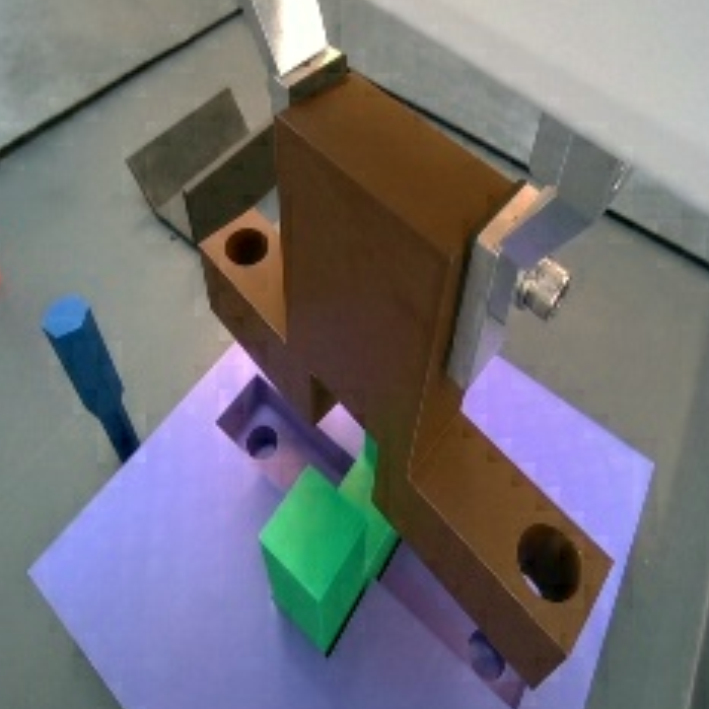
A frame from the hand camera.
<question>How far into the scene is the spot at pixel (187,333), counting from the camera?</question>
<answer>Roughly 0.367 m.</answer>
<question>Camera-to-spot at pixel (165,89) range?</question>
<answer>Roughly 0.540 m.</answer>
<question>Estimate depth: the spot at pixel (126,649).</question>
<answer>Roughly 0.206 m.</answer>
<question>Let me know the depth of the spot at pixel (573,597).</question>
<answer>Roughly 0.148 m.</answer>
